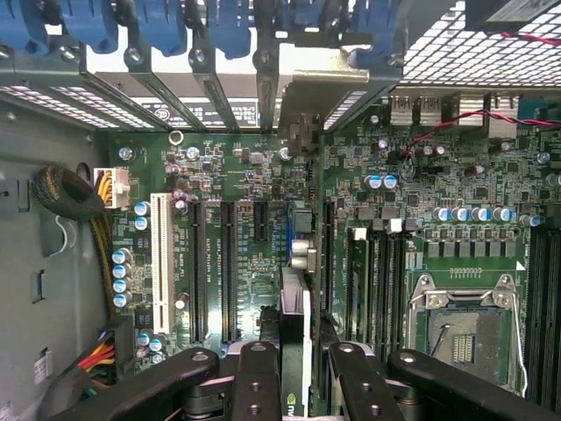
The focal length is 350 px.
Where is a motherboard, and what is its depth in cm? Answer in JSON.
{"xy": [262, 219], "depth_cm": 21.7}
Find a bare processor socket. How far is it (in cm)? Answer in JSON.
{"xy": [461, 328], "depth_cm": 22.9}
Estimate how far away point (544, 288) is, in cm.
23.0
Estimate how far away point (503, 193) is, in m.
0.226
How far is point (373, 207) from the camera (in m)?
0.223
